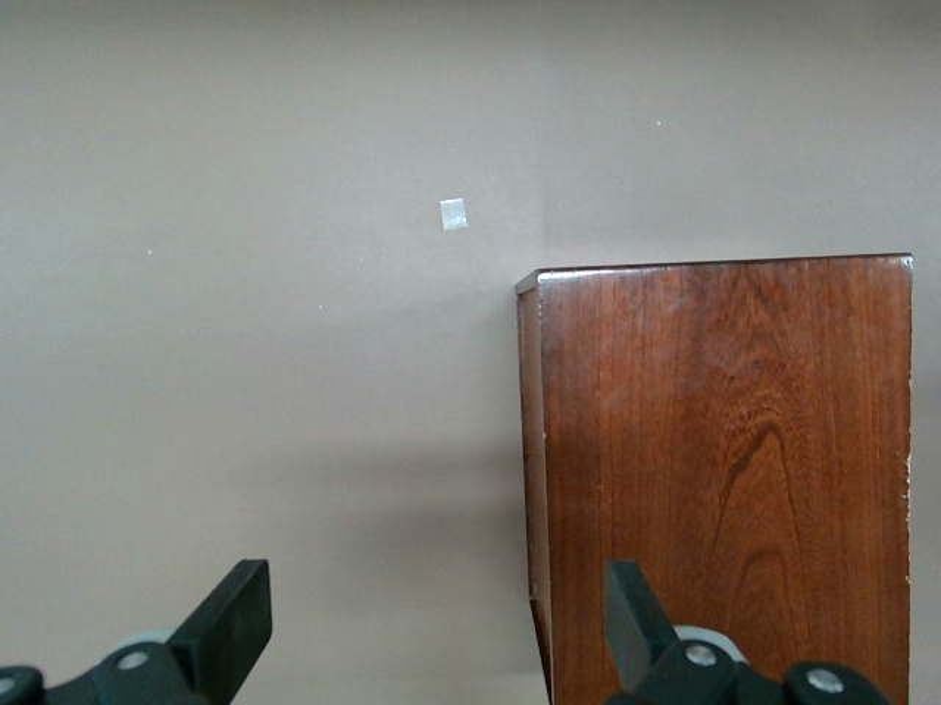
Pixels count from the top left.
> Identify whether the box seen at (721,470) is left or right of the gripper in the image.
My answer: right.
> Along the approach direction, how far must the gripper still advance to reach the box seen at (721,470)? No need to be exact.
About 23 cm along the axis.
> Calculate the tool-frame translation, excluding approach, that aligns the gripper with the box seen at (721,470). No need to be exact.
It's 18 cm to the right and 4 cm down in the gripper's frame.
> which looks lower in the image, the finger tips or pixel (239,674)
Pixel (239,674) is lower in the image.
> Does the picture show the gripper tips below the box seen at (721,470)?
Yes.
